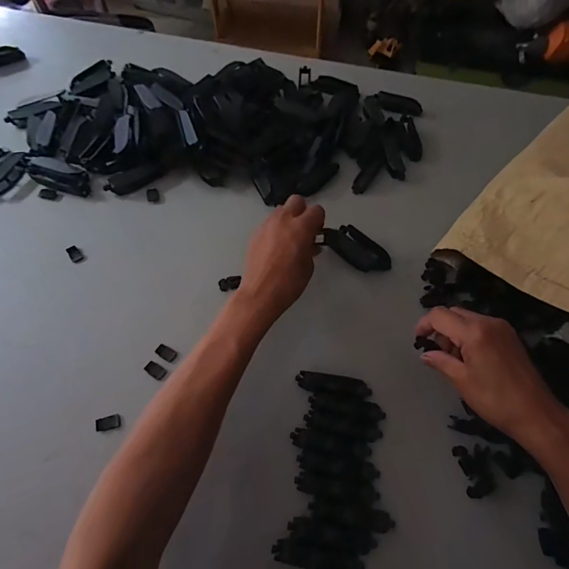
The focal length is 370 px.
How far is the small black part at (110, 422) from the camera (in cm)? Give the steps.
Edge pixels: (95, 426), (122, 420)
True size ≈ 2.6 cm
Size in the image = √((122 − 95)² + (426 − 420)²) = 28 px
Distance = focal length × true size / size in the image = 370 × 2.6 / 28 = 34.4 cm
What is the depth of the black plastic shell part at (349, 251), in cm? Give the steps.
Edge pixels: (324, 228), (389, 270)
True size ≈ 9.5 cm
Size in the image = √((389 − 324)² + (270 − 228)²) = 77 px
Distance = focal length × true size / size in the image = 370 × 9.5 / 77 = 45.6 cm
